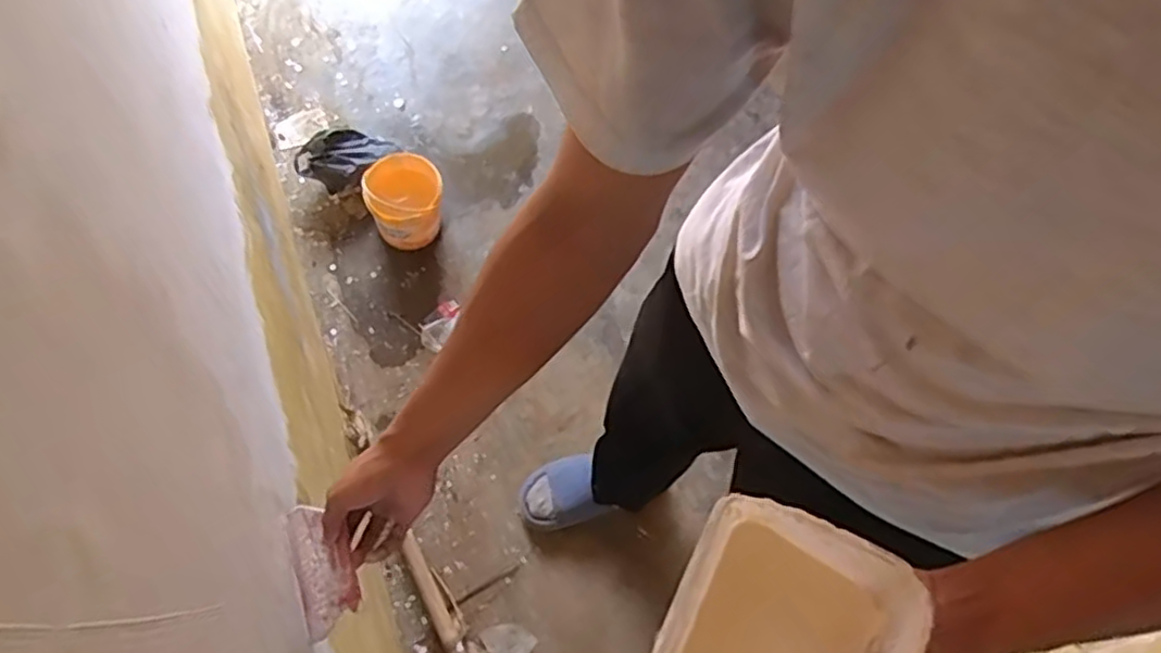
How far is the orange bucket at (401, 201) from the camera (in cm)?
149.0
